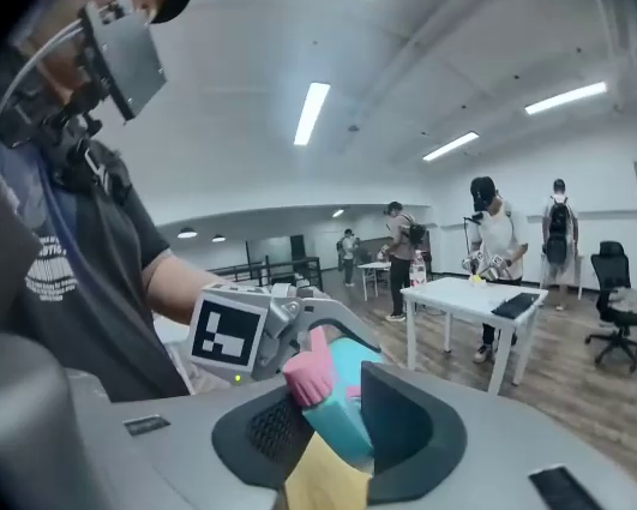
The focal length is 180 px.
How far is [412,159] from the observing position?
4.480 metres

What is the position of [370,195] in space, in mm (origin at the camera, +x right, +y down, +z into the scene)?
(1355, -1631, 4639)

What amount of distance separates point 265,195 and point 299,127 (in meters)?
1.986

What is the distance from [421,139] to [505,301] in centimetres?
447.9

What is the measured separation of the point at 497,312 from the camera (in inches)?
24.27

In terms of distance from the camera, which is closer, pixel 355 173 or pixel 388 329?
pixel 388 329

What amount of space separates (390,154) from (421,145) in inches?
33.68

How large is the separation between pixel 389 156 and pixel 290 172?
8.868 feet

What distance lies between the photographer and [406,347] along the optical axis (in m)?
1.815

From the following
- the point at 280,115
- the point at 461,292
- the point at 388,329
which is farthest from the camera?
the point at 280,115

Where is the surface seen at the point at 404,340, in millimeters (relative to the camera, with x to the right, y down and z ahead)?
(1086, 1084, 1991)

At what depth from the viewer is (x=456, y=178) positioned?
4.092 metres

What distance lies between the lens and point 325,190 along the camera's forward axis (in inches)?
172.61

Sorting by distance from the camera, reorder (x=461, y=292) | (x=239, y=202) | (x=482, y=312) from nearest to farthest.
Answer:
(x=482, y=312) → (x=461, y=292) → (x=239, y=202)

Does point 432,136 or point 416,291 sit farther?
point 432,136

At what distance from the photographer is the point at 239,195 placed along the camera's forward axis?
12.986ft

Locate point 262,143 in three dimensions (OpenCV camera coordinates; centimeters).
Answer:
(-136.3, -262.4, 392.0)

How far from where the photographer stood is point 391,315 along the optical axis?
107.78 inches

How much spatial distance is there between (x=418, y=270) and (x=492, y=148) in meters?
4.688

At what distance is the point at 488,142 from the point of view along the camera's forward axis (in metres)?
2.799

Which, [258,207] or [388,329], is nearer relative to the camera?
[388,329]

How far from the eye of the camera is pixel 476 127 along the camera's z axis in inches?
102.72

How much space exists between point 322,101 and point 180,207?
12.125 feet
